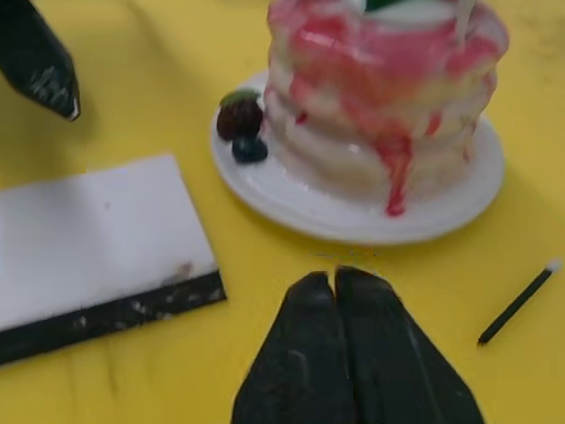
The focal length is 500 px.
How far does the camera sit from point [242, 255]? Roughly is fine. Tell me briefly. Along the camera's viewing axis, point [242, 255] is 0.18 metres out.
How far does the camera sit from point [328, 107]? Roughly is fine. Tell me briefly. Along the camera's viewing axis, point [328, 107] is 0.17 metres out.
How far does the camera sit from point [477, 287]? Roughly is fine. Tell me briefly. Along the camera's viewing axis, point [477, 287] is 0.17 metres out.
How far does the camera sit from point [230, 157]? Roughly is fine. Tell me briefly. Along the camera's viewing axis, point [230, 157] is 0.20 metres out.
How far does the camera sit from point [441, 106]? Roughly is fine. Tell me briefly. Along the camera's viewing axis, point [441, 106] is 0.16 metres out.
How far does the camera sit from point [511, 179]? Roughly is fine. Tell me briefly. Along the camera's viewing axis, point [511, 179] is 0.22 metres out.
